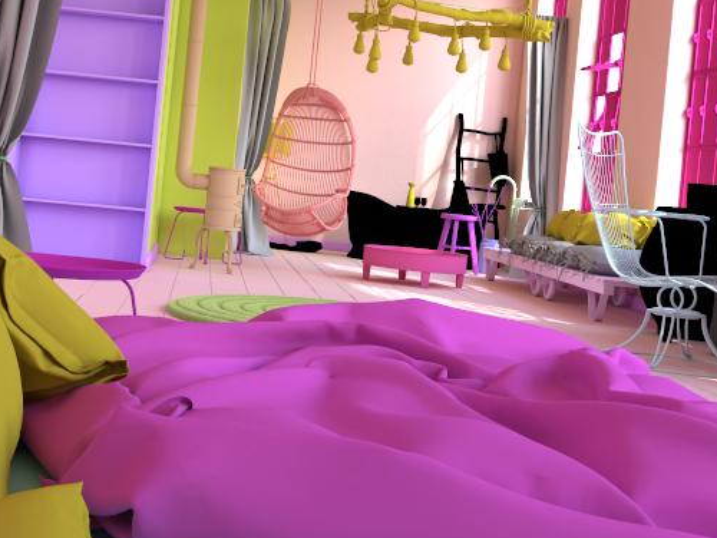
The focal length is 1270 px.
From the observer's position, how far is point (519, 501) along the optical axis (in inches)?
72.8

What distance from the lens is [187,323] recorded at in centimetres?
305

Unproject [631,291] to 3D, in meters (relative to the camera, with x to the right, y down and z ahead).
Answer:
(2.22, 0.18, 10.54)

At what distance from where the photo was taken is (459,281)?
10.9 metres

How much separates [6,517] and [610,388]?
1.22 meters

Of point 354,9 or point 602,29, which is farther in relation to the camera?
point 354,9

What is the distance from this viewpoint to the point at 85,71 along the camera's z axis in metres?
9.32

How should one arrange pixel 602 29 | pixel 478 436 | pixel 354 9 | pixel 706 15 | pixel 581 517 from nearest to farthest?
1. pixel 581 517
2. pixel 478 436
3. pixel 706 15
4. pixel 602 29
5. pixel 354 9

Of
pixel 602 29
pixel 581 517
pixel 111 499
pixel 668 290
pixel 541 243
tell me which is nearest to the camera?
pixel 111 499

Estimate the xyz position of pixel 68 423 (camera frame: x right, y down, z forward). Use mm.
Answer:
(-510, 271, 2236)

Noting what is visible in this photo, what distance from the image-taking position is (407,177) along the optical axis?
14927 mm

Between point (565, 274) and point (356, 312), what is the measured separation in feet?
22.0

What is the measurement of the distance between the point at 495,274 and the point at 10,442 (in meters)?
11.6

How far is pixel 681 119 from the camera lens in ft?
33.7

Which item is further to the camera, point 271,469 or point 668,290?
point 668,290

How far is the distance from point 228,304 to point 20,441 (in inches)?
181

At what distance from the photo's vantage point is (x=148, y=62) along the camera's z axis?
936cm

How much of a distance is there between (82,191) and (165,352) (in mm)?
6947

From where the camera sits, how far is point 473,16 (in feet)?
33.2

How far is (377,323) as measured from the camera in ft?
10.5

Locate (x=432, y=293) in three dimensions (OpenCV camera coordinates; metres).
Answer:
(0.57, 0.19, 10.01)

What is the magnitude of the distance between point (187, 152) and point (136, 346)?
745 cm

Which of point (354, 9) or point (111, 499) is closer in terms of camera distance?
point (111, 499)
